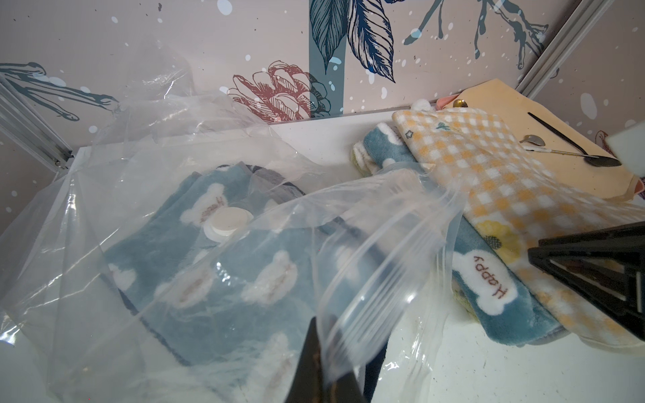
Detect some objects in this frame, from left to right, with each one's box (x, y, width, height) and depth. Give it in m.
yellow checkered cloth: [393, 108, 252, 243]; 0.257 m
silver metal spoon: [519, 135, 26, 11]; 0.535 m

